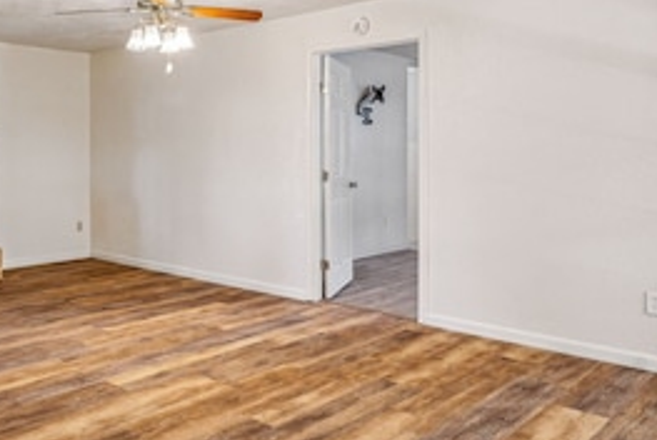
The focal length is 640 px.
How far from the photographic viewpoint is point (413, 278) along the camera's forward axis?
6.67 meters

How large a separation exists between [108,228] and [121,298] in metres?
2.01

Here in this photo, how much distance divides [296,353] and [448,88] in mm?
2104

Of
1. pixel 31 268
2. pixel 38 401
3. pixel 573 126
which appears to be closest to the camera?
pixel 38 401

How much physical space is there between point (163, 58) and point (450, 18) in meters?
2.99

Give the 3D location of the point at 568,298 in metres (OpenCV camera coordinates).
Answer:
(1.38, 0.44, 4.43)

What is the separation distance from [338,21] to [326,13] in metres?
0.14

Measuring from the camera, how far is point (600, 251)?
430 centimetres

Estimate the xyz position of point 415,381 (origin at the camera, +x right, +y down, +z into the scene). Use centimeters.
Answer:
(41, 85, 380)

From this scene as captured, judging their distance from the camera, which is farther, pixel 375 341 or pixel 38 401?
pixel 375 341

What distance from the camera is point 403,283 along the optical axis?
6.42m

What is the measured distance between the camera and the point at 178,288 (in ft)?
19.0

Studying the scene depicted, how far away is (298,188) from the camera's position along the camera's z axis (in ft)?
18.1

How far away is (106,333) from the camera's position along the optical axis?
4273mm

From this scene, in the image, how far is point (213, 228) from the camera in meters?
6.11

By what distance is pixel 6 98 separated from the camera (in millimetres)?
6185

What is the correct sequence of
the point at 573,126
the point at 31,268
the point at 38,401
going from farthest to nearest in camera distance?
the point at 31,268
the point at 573,126
the point at 38,401

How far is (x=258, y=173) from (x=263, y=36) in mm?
1223

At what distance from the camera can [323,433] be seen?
119 inches

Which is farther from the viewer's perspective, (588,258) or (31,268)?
(31,268)

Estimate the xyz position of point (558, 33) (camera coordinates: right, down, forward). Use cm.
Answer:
(135, -118, 427)

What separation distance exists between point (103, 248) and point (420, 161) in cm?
404
